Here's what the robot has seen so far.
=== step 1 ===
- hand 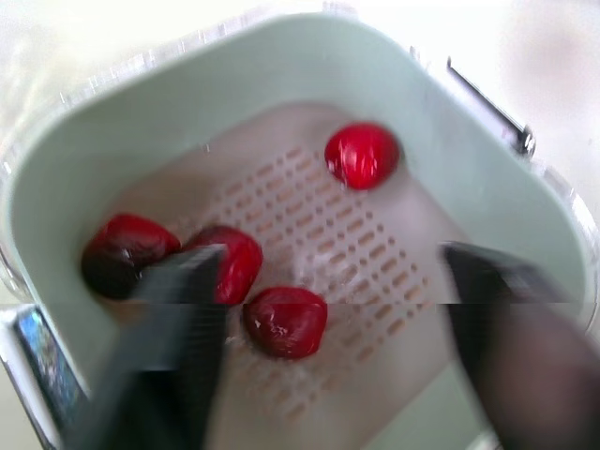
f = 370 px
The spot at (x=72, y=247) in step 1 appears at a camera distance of 13.3 cm.
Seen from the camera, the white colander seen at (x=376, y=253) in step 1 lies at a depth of 16.6 cm.
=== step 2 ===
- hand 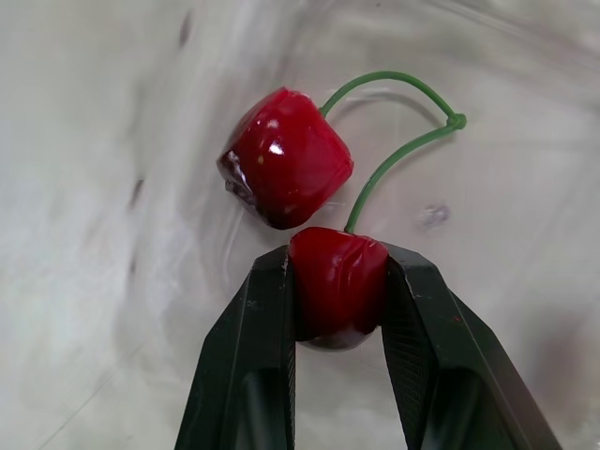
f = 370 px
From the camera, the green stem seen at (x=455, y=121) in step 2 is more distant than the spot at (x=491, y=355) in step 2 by 4.1 cm.
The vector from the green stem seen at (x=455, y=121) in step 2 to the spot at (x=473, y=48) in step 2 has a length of 2.0 cm.
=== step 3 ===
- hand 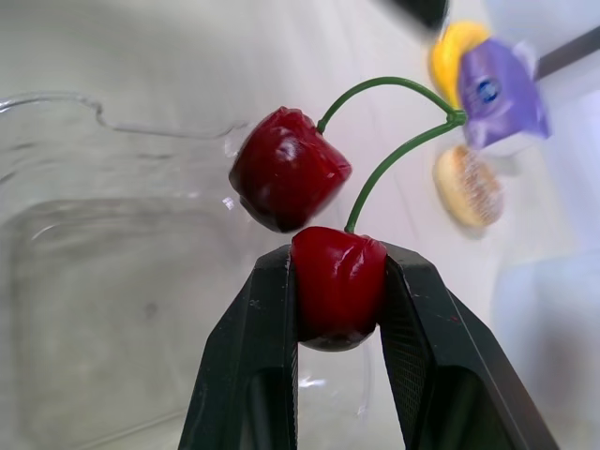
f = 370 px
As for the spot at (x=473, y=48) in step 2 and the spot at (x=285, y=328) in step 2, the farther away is the spot at (x=473, y=48) in step 2.
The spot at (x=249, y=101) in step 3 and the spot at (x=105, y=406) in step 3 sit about 19.9 cm from each other.
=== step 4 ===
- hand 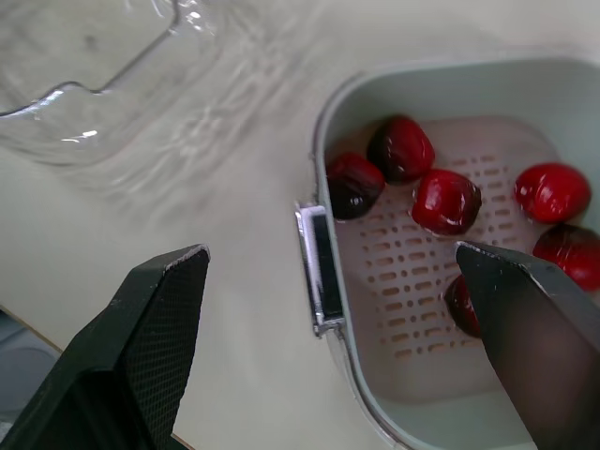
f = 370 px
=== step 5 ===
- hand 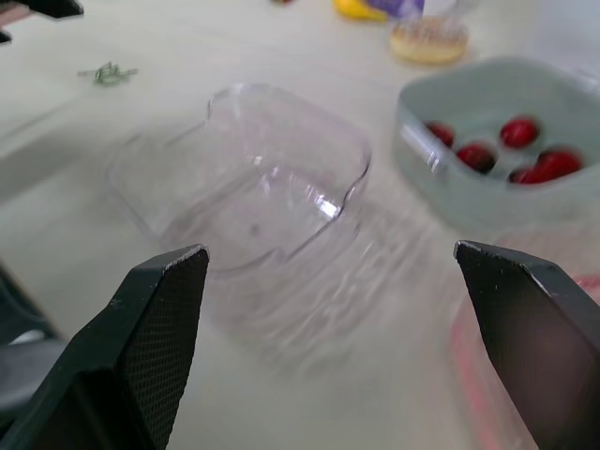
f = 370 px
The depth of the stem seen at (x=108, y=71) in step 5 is 47.4 cm.
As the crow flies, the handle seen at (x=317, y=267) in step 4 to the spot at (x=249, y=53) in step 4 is 15.1 cm.
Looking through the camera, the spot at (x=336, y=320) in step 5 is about 24.2 cm away.
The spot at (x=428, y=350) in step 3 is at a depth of 6.0 cm.
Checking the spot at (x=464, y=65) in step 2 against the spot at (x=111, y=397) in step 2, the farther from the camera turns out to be the spot at (x=111, y=397) in step 2.
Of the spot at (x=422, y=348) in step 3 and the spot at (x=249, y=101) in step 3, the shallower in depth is the spot at (x=422, y=348) in step 3.
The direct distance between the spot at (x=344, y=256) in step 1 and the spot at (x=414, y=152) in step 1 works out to 5.4 cm.
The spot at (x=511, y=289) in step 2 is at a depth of 10.7 cm.
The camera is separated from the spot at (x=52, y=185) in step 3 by 17.4 cm.
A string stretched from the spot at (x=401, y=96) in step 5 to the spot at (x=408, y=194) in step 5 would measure 8.6 cm.
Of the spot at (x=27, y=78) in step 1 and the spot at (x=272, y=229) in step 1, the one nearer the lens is the spot at (x=272, y=229) in step 1.
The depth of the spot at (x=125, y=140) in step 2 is 11.6 cm.
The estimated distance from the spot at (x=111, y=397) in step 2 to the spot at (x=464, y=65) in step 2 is 15.9 cm.
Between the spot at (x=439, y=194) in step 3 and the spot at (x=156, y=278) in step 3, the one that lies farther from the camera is the spot at (x=439, y=194) in step 3.
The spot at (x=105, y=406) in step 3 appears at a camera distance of 16.4 cm.
